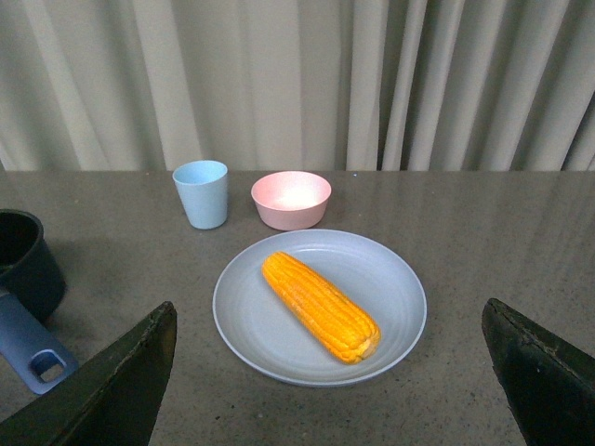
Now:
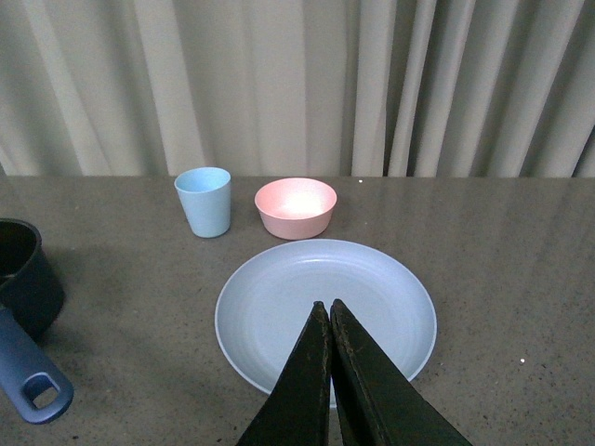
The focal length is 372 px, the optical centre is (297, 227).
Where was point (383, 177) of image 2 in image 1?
[377, 171]
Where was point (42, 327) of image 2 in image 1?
[45, 313]
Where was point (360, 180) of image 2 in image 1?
[354, 174]
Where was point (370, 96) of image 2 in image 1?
[363, 91]
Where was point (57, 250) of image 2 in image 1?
[57, 242]
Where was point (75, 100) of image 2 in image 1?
[74, 96]
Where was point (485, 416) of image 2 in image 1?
[472, 394]
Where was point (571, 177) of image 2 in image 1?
[560, 170]
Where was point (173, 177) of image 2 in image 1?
[171, 171]
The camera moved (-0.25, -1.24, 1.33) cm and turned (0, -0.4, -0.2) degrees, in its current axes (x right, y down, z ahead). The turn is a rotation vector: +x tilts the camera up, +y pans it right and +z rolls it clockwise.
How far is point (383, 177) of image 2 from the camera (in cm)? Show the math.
In image 1: (377, 171)
Lens distortion: small
Without the rotation = (377, 171) rotated by (0, 0.4, 0.2) degrees = (380, 171)
Parallax in y = 171 - 177 = -6 px, too small to triangulate
Depth by eye ~ 69.8 cm
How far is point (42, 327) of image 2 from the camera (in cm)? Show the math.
In image 1: (45, 313)
Lens distortion: small
Without the rotation = (45, 313) rotated by (0, 0.4, 0.2) degrees = (48, 312)
Parallax in y = 312 - 327 = -15 px
Pixels from centre = 312 - 227 = 85 px
Depth = (focal length * move down - pixels from centre * move ahead) / parallax = (372 * (-1.24) - 85 * 1.33) / (-15) = (-461.28 - 113.05) / (-15) = -574.33 / (-15) = 38.3 cm
